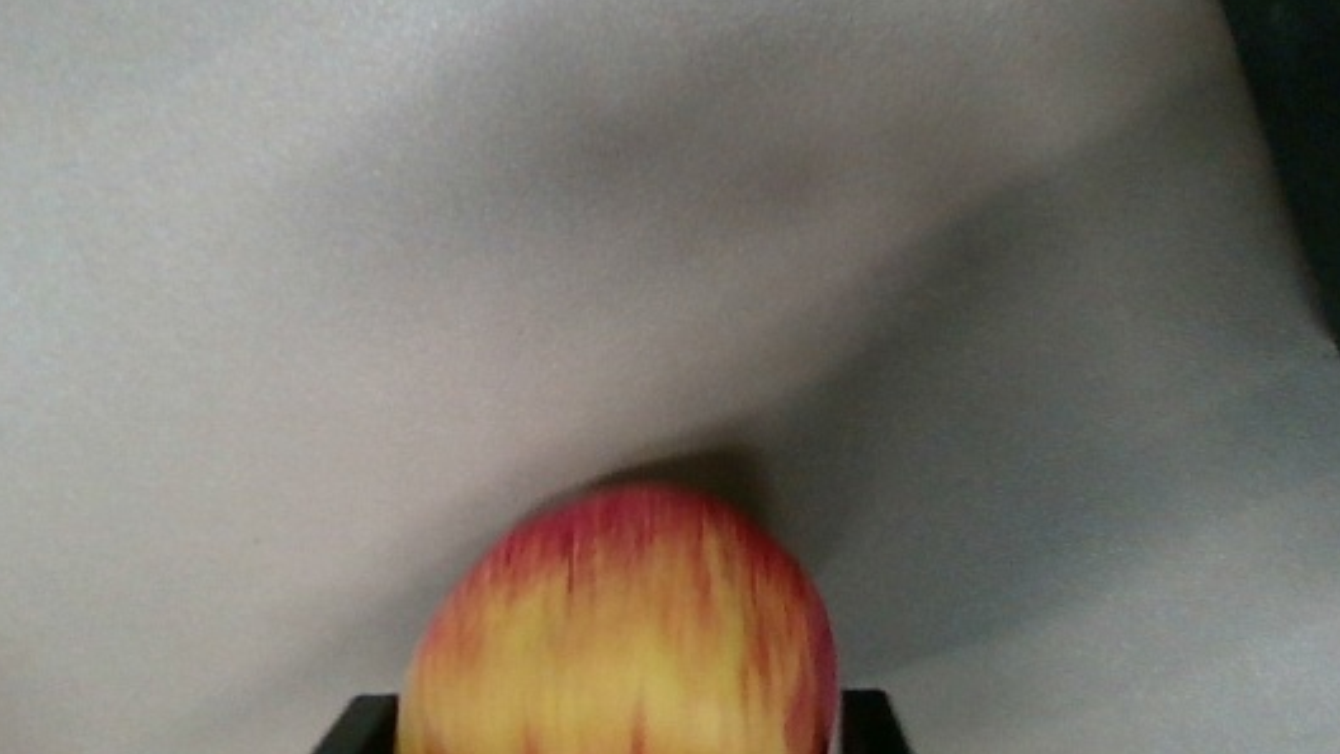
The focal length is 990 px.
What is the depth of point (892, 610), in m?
0.19
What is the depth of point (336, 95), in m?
0.15
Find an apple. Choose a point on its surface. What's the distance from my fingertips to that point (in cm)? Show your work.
Where the fingertips would meet: pixel (623, 733), depth ≈ 16.4 cm
Apple: pixel (617, 704), depth ≈ 12.8 cm
Ahead = object depth − fingertip depth = 12.8 − 16.4 = -3.6 cm
Right of the fingertips ≈ 0.2 cm
Down from the fingertips ≈ -1.8 cm
Straight-line distance = √(ahead² + right² + down²) = √((-3.6)² + 0.2² + (-1.8)²) = 4.0 cm
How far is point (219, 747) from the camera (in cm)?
20.4
